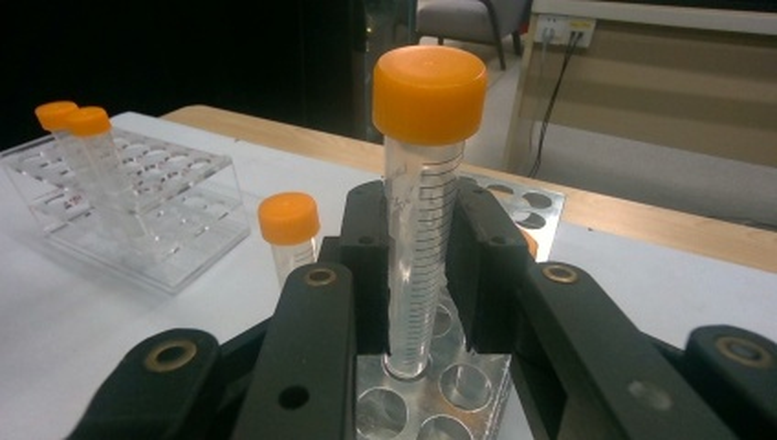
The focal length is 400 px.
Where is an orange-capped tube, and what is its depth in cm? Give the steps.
Location: (286, 211)
Edges: (271, 243), (319, 226)
Size in pixels = √((319 - 271)² + (243 - 226)²) = 51 px
Actual size ≈ 1.8 cm
Distance = focal length · actual size / size in pixels = 400 · 1.8 / 51 = 14.1 cm
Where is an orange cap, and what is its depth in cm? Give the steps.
Location: (429, 77)
Edges: (375, 93), (485, 98)
Size in pixels = √((485 - 375)² + (98 - 93)²) = 110 px
Actual size ≈ 1.9 cm
Distance = focal length · actual size / size in pixels = 400 · 1.9 / 110 = 6.9 cm
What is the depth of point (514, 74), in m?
3.076
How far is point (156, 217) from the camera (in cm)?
28.1
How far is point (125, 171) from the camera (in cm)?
25.9
